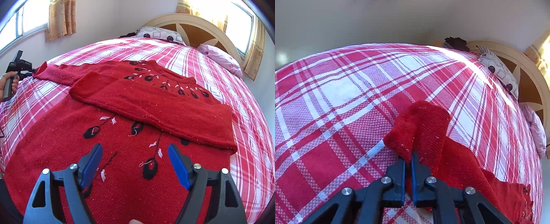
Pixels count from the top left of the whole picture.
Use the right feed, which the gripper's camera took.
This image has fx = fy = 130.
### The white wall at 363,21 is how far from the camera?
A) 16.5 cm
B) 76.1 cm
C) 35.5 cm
B

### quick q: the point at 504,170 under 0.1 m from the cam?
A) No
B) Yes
A

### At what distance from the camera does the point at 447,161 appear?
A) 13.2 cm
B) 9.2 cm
A

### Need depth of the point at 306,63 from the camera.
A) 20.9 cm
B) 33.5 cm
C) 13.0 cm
C

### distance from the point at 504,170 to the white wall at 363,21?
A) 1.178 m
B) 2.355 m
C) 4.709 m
A

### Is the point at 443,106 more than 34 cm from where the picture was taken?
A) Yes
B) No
B

